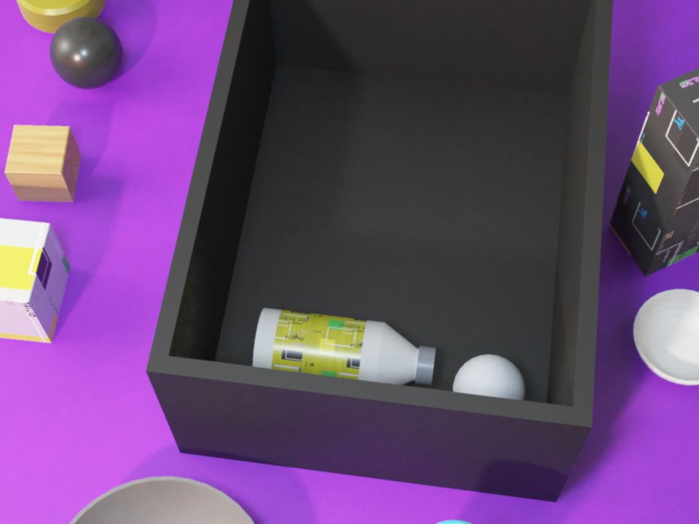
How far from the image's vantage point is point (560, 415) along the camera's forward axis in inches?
31.47

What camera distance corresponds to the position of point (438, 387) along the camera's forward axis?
0.99 m

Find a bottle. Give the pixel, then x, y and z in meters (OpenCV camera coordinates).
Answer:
[339,348], at (-0.008, 0.067, 0.941)

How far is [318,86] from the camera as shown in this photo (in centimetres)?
113.0

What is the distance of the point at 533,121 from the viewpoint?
110.9 cm

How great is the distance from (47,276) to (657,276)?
51.3 cm

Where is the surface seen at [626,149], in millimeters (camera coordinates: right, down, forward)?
(251, -102, 1097)

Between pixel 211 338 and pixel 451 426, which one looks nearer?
pixel 451 426

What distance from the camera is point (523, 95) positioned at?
112.2cm

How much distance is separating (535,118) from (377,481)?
0.37 m

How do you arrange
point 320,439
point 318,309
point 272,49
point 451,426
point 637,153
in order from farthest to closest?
point 272,49
point 318,309
point 637,153
point 320,439
point 451,426

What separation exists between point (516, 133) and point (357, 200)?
161mm

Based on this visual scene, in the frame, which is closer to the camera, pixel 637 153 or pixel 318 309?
pixel 637 153

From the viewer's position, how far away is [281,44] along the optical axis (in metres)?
1.11

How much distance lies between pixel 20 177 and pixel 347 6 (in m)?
0.32

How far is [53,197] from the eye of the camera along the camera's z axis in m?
1.07

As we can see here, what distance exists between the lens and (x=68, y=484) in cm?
95.8

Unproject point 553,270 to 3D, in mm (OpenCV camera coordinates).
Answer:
(174, 7, 1037)
